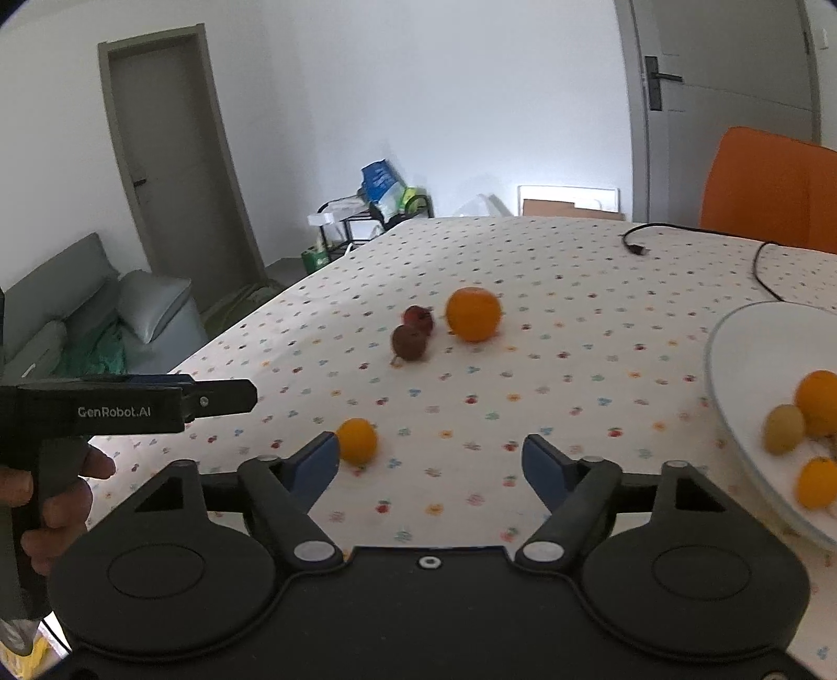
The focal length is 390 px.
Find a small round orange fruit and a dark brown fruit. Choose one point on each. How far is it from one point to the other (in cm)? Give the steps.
Small round orange fruit: pixel (475, 310), depth ≈ 27.1 cm
Dark brown fruit: pixel (408, 341), depth ≈ 27.1 cm
Difference across the image ≈ 5.1 cm
Depth difference = 27.1 - 27.1 = 0.0 cm
Straight-line distance = √(difference across the image² + depth difference²) = √(5.1² + 0.0²) = 5.1 cm
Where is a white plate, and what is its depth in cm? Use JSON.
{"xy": [759, 352], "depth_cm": 18.5}
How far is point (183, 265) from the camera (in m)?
2.137
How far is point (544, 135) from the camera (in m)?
1.452
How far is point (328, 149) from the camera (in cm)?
199.1
